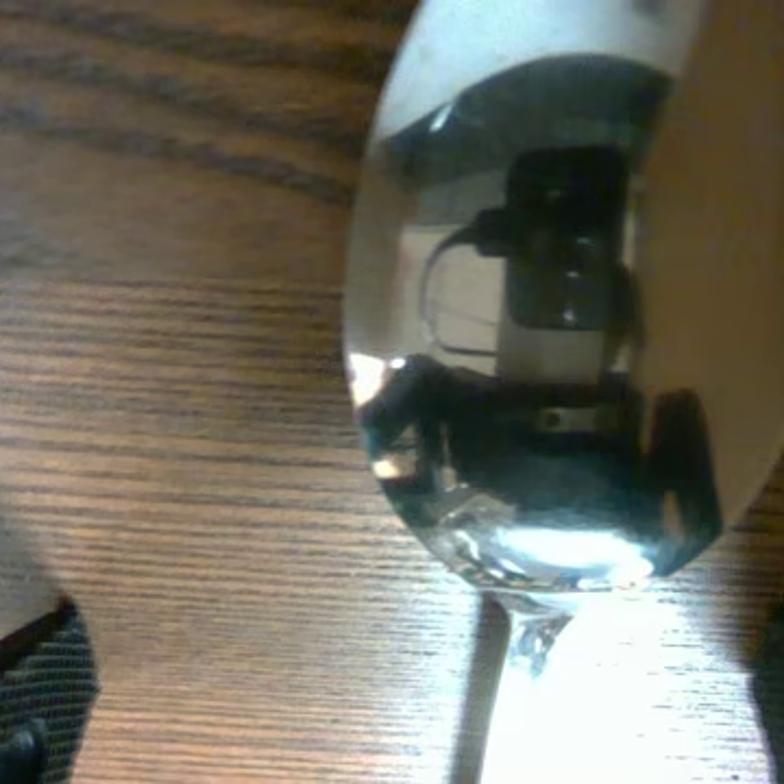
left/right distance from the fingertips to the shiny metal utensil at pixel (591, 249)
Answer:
1.5 centimeters to the right
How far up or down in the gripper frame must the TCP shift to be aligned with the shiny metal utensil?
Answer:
5.7 centimeters up
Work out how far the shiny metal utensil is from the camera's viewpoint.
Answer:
Approx. 5.9 centimeters
